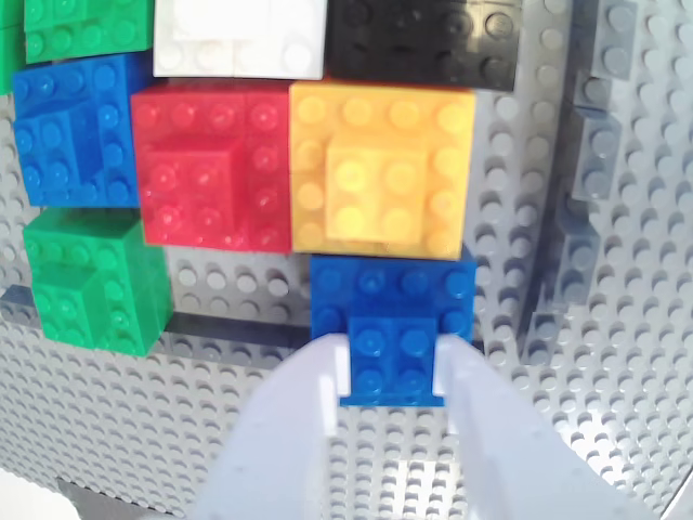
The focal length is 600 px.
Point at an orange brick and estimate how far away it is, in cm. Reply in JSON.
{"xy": [381, 154], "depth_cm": 9.7}
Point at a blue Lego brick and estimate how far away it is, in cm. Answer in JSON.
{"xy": [80, 96], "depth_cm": 10.3}
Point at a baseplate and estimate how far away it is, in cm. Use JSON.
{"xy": [131, 428], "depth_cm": 17.5}
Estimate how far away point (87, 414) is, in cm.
17.6
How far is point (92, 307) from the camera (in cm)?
11.7
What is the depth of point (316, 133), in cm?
10.4
